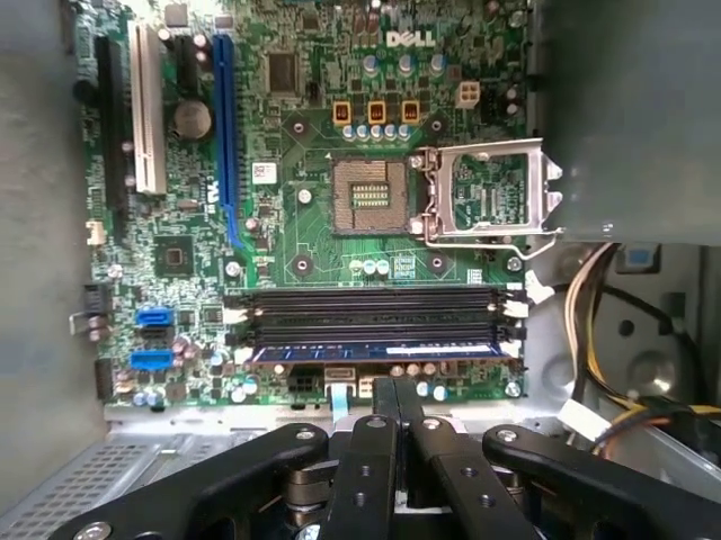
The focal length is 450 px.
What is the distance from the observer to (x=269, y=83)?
0.782 feet

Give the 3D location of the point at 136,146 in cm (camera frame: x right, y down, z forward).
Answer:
(-11.6, -6.6, 22.7)

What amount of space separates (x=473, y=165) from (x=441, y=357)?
4.12 inches

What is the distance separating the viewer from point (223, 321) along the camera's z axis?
233mm

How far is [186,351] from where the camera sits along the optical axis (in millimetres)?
247

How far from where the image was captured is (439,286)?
24.5cm

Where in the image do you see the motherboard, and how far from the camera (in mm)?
[337, 135], 241 mm

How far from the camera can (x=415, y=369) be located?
0.790 ft

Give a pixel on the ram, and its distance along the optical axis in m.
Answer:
[379,350], 0.234 m

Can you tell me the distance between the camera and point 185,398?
25.5 cm

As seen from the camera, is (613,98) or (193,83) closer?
(613,98)

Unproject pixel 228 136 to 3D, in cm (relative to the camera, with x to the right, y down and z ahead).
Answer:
(-7.0, -7.2, 23.1)

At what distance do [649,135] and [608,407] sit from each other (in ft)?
0.523

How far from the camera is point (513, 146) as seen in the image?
0.735ft

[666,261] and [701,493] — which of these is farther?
[666,261]

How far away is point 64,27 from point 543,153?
25.8 cm

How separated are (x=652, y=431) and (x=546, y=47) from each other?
20.3 cm

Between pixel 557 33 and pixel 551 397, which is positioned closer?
pixel 557 33

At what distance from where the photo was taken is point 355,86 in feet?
0.780
